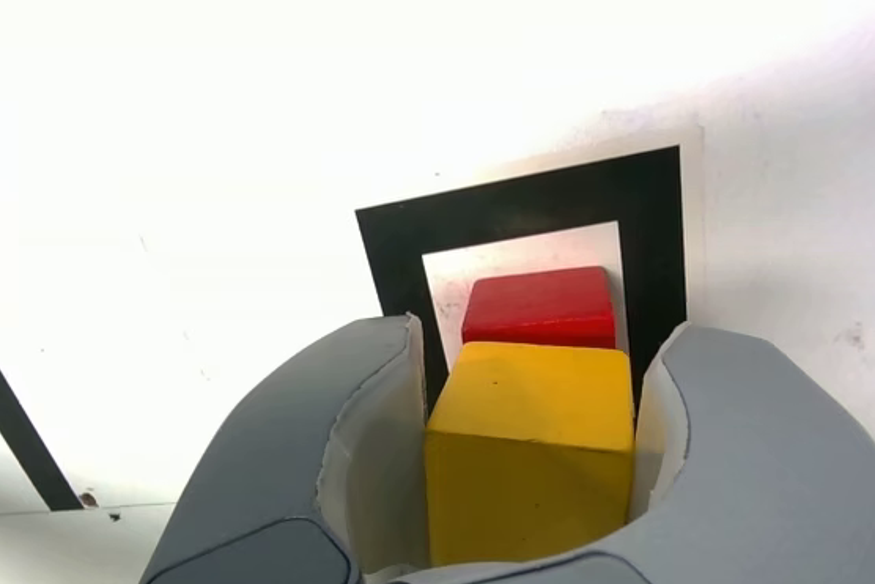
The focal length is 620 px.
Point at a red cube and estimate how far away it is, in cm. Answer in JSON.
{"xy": [540, 304], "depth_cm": 17.1}
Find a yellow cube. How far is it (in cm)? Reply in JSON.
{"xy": [524, 457], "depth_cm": 12.1}
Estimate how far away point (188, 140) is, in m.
0.196
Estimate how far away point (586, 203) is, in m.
0.183
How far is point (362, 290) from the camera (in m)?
0.209
